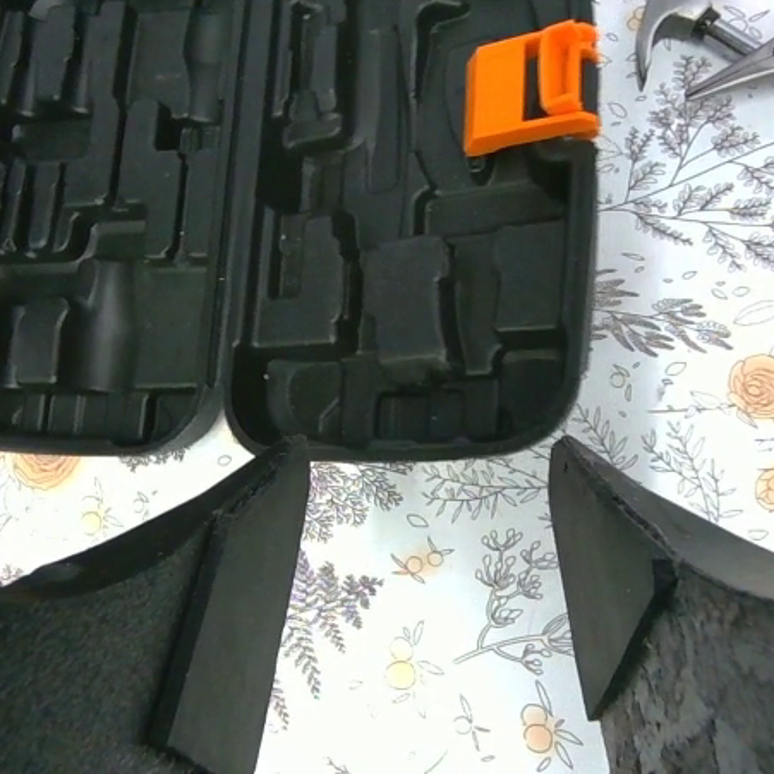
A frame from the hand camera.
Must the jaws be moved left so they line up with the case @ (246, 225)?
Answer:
Yes
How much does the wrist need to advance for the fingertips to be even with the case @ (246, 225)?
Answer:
Looks like 5.7 in.
